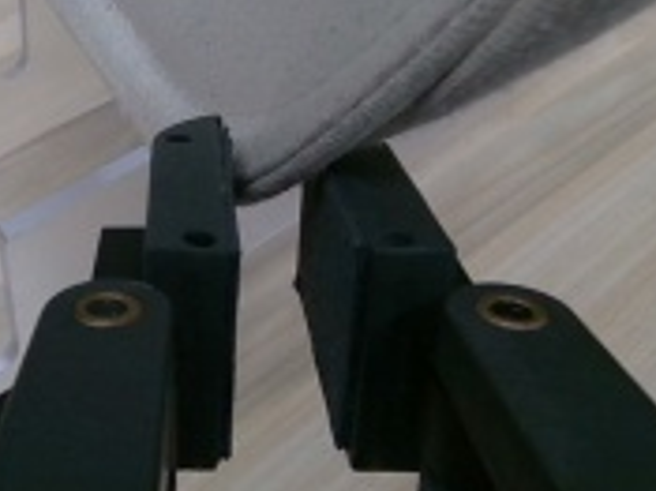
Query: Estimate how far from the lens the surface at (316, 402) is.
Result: about 18.5 centimeters
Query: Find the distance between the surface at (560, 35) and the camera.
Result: about 8.3 centimeters
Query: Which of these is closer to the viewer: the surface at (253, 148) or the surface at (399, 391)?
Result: the surface at (399, 391)
